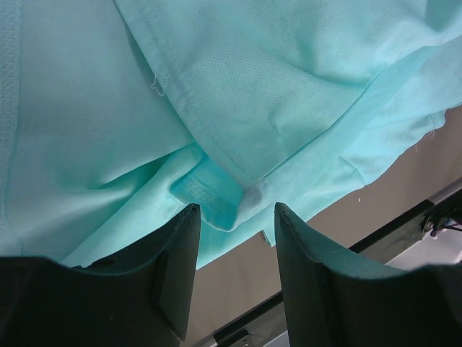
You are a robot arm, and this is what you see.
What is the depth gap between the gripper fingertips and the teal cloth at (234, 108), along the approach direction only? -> 6.8 cm
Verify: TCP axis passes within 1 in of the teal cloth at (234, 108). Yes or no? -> yes
